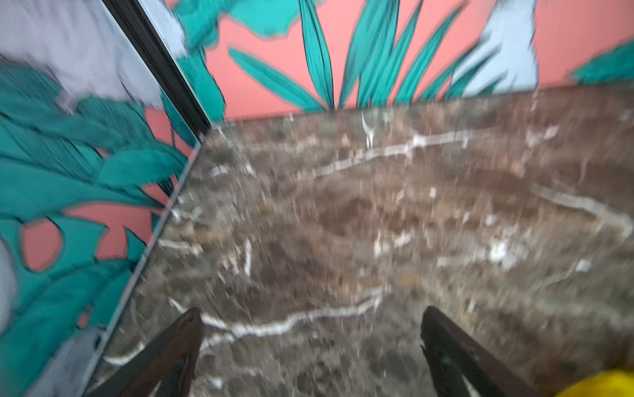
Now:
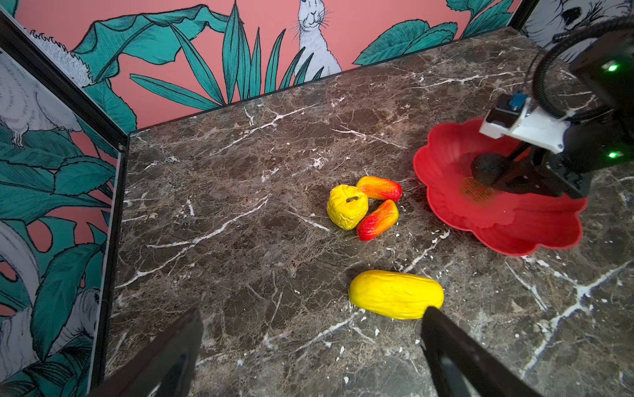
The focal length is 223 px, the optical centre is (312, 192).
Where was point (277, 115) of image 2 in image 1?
[416, 140]
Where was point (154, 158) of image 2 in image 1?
[226, 162]
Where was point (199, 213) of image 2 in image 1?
[258, 275]
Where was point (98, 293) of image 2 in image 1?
[102, 335]
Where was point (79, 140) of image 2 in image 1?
[154, 119]
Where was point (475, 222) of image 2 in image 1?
out of view
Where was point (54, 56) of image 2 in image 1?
[153, 12]
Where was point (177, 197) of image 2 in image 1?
[236, 231]
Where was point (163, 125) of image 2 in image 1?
[252, 122]
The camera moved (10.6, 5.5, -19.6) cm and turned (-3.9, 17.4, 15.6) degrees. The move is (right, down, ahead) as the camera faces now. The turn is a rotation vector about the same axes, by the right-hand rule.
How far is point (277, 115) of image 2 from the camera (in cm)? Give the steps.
Same point in image 1: (416, 140)
Lens distortion: small
Corrected for the turn = (416, 140) rotated by (3.9, -17.4, -15.6) degrees = (326, 113)
Shift in x = 326 - 277 = 49 px
Pixels from centre = 326 - 312 = 14 px
Depth = (focal length * move right - pixels from centre * move ahead) / shift = (223 * 10.6 - 14 * (-19.6)) / 49 = (2363.8 - (-274.4)) / 49 = 2638.2 / 49 = 53.8 cm
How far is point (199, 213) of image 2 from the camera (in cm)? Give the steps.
Same point in image 1: (258, 275)
Lens distortion: small
Corrected for the turn = (258, 275) rotated by (3.9, -17.4, -15.6) degrees = (208, 288)
Shift in y = 288 - 213 = 75 px
Pixels from centre = 288 - 192 = 96 px
Depth = (focal length * move down - pixels from centre * move ahead) / shift = (223 * 5.5 - 96 * (-19.6)) / 75 = (1226.5 - (-1881.6)) / 75 = 3108.1 / 75 = 41.4 cm
